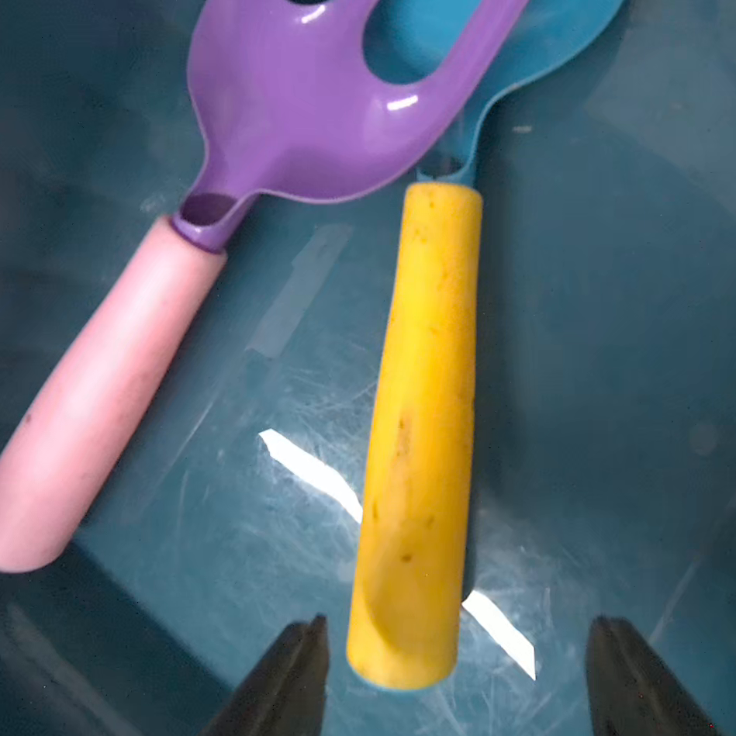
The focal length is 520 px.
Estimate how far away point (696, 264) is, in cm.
11.4
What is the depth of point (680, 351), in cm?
11.7
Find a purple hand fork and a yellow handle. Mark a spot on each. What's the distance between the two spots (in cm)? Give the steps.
Purple hand fork: pixel (312, 132), depth ≈ 12.0 cm
Yellow handle: pixel (410, 554), depth ≈ 10.5 cm
Gap in the image plane ≈ 8.9 cm
Depth gap = 12.0 − 10.5 = 1.5 cm
Straight-line distance = √(gap in the image plane² + depth gap²) = √(8.9² + 1.5²) = 9.0 cm
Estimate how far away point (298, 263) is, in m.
0.133
